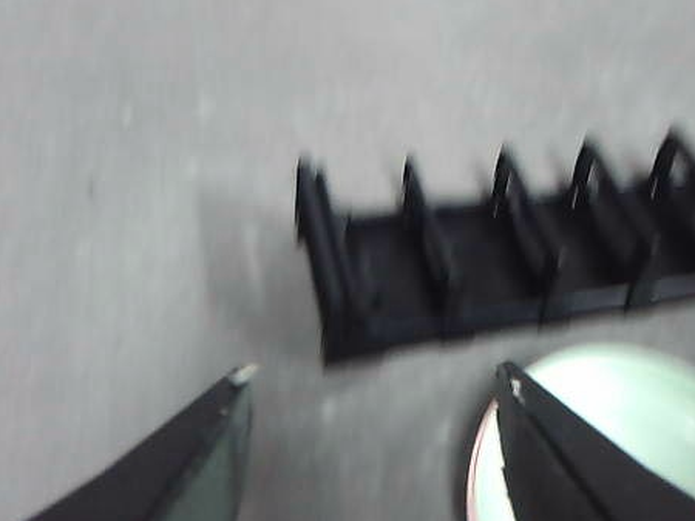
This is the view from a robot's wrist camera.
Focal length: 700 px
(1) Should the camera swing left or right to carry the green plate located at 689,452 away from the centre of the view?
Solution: Left.
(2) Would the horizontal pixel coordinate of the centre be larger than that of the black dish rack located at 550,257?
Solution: No.
